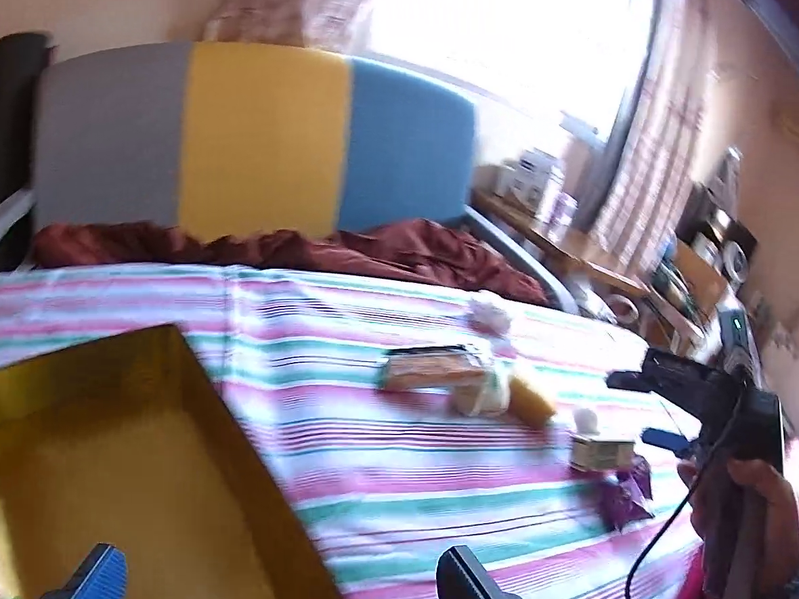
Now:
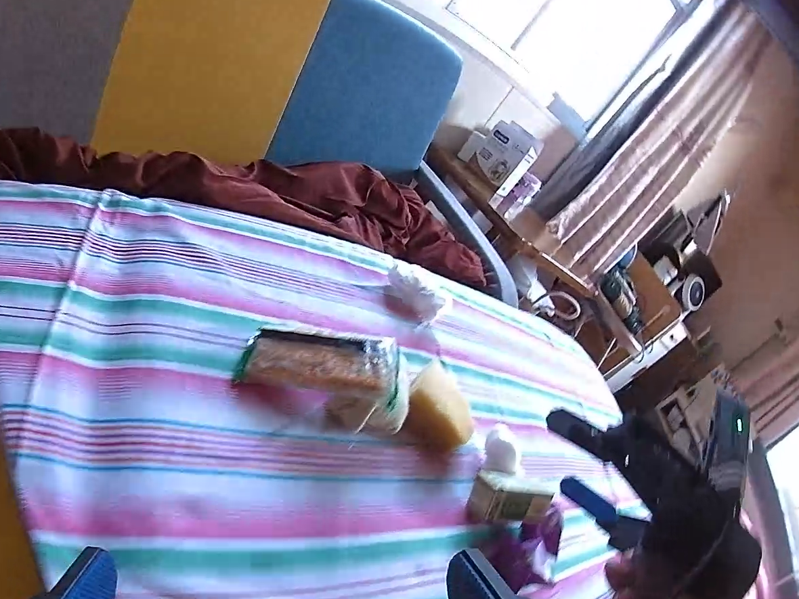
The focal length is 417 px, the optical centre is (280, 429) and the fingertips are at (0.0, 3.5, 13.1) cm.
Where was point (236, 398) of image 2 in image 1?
[381, 400]
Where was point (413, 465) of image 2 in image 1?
[521, 438]
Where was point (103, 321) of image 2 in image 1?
[267, 358]
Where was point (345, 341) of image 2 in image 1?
[452, 347]
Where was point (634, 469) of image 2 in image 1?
[669, 388]
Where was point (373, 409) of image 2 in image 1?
[482, 393]
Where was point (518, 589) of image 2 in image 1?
[623, 527]
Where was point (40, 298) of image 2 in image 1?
[209, 344]
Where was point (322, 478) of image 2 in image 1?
[457, 449]
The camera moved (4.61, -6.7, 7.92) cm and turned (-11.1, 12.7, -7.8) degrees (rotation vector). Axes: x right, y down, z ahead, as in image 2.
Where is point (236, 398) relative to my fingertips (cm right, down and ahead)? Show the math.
In image 1: (381, 400)
Lens distortion: small
Without the rotation = (381, 400) rotated by (11.1, -12.7, 7.8) degrees = (297, 327)
Parallax in y = 327 − 398 = -71 px
Pixels from centre = 327 − 429 = -102 px
Depth = (focal length × move down − pixels from centre × move ahead) ÷ parallax = (417 × (-6.7) − (-102) × 7.92) ÷ (-71) = (-2793.9 − (-807.84)) ÷ (-71) = -1986.06 ÷ (-71) = 28.0 cm
Right of the camera = (x − centre x) × depth ÷ focal length = (236 − 280) × 28.0 ÷ 417 = -3.0 cm
Down from the camera = (y − centre y) × depth ÷ focal length = (398 − 429) × 28.0 ÷ 417 = -2.1 cm
From the fingertips = (right, down, depth) − fingertips = (-3.0, -2.1, 28.0) − (0.0, 3.5, 13.1) = (-3.0, -5.6, 14.9) cm
Between the fingers? no
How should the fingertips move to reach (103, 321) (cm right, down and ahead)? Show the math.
In image 1: (267, 358)
Lens distortion: too large to triangulate
Depth by eye ≈ 27.3 cm
Right of the camera ≈ -12.7 cm
Down from the camera ≈ -7.7 cm
From the fingertips = (right, down, depth) − fingertips = (-12.7, -7.7, 27.3) − (0.0, 3.5, 13.1) = (-12.7, -11.2, 14.2) cm
Between the fingers? no
